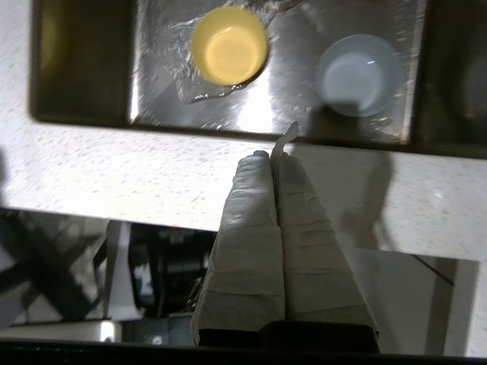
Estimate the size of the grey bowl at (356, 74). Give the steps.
Real size ≈ 12.2 cm
Opposite edges: (316, 72), (400, 78)
Size in the image = √((400 − 316)² + (78 − 72)²) = 84 px
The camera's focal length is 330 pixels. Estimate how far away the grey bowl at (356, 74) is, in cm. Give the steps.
Distance = focal length × real size ÷ size in the image = 330 × 12.2 ÷ 84 = 47.9 cm
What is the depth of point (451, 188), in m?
0.315
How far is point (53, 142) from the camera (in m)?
0.357
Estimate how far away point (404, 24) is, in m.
0.482
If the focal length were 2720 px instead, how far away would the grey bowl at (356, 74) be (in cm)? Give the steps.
Distance = focal length × real size ÷ size in the image = 2720 × 12.2 ÷ 84 = 395.0 cm
